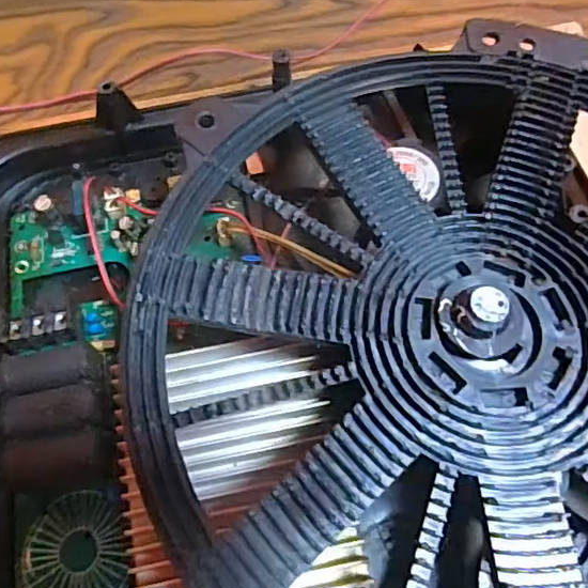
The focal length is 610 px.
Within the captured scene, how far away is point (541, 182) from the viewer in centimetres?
22.6

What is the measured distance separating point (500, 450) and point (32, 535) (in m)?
0.175

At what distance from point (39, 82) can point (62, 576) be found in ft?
0.852

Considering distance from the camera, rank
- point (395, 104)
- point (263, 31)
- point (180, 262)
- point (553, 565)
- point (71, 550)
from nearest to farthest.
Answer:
point (553, 565) → point (180, 262) → point (71, 550) → point (395, 104) → point (263, 31)

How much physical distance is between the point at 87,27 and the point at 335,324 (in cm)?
27.4

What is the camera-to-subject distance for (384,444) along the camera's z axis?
0.629 feet

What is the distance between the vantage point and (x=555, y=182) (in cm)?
22.5

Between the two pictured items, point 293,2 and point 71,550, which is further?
point 293,2

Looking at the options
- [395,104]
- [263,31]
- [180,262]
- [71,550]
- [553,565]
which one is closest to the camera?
[553,565]

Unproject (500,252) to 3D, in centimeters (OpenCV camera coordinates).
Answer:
(7.2, -1.5, 21.6)

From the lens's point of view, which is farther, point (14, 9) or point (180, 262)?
point (14, 9)

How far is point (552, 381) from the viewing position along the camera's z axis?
200mm

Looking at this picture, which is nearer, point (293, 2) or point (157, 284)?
point (157, 284)

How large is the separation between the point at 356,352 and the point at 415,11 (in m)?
0.255

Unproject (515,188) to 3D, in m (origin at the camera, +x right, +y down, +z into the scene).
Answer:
(0.081, -0.039, 0.224)

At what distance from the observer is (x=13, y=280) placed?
0.911 feet

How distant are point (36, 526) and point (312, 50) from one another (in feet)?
0.915

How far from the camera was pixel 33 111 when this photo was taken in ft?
1.076

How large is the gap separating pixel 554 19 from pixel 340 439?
304 mm

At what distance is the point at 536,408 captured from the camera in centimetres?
19.6

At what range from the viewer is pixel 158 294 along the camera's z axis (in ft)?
0.666

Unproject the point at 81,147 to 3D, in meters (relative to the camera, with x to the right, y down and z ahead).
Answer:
(-0.108, -0.075, 0.301)

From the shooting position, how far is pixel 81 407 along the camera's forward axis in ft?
0.771
